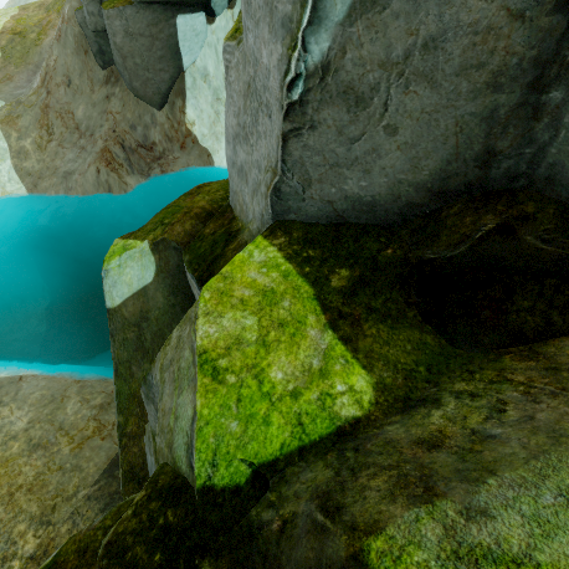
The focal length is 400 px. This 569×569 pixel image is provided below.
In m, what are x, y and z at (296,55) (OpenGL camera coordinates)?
(0.10, 2.05, -3.42)

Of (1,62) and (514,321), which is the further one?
(1,62)

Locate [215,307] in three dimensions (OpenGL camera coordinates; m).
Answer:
(-0.74, -0.23, -4.17)

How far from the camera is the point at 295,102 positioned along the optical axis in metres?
3.77

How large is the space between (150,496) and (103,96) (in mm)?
23525

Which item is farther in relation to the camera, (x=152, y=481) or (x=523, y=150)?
(x=523, y=150)

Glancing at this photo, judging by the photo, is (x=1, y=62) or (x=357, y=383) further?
(x=1, y=62)

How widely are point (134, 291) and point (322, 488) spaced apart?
653 centimetres

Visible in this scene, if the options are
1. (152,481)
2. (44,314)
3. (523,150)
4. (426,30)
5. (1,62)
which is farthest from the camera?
(1,62)

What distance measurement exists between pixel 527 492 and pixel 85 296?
73.6 feet

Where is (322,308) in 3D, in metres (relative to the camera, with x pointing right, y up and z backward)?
(0.37, -0.23, -4.13)

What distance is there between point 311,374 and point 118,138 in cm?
2101

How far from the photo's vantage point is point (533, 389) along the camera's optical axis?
3.01 meters

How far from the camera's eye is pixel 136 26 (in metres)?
17.8

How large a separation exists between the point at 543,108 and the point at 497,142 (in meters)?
0.41

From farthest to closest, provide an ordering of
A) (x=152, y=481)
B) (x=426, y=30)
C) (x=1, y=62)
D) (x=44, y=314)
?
(x=1, y=62) → (x=44, y=314) → (x=152, y=481) → (x=426, y=30)

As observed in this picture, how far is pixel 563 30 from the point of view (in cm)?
313

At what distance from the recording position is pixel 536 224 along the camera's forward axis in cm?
371

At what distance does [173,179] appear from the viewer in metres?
21.8

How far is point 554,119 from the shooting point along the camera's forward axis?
3.54 m

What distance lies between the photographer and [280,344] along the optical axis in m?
3.87

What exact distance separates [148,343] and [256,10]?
660cm

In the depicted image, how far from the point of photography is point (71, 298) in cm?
2071
